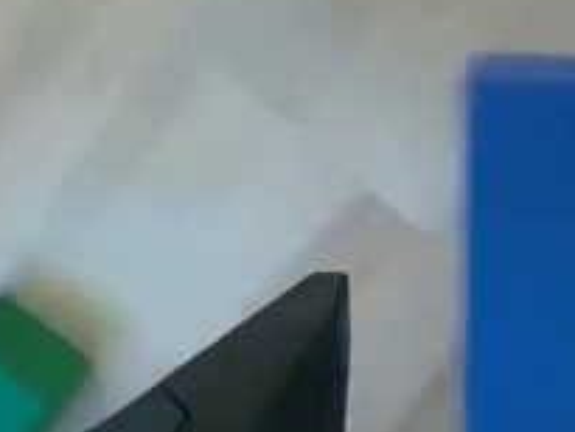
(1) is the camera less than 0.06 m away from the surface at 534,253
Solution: no
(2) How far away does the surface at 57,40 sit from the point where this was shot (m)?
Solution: Roughly 0.151 m from the viewpoint.
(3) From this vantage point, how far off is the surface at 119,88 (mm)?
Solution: 151 mm from the camera.
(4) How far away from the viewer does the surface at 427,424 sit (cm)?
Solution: The camera is 15.9 cm from the surface at 427,424.
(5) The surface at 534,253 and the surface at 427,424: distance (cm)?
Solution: 5.2 cm
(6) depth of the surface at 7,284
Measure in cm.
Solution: About 17.8 cm from the camera.
